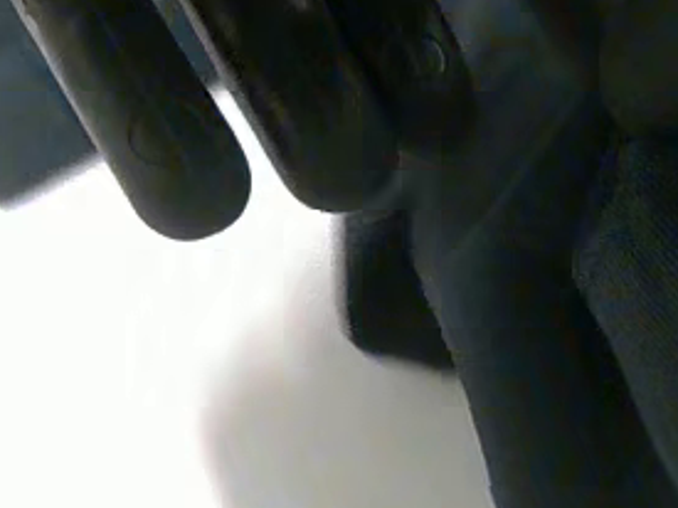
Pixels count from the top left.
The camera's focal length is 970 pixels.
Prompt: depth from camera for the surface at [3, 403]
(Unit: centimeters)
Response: 40.0 centimeters

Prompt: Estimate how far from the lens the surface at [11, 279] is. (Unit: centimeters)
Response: 44.5 centimeters

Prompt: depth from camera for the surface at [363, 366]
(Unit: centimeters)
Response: 36.5 centimeters

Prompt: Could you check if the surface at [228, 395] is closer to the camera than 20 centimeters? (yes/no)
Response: no

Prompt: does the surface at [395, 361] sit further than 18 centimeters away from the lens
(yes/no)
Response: yes

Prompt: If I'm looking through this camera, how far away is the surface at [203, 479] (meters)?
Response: 0.353 meters

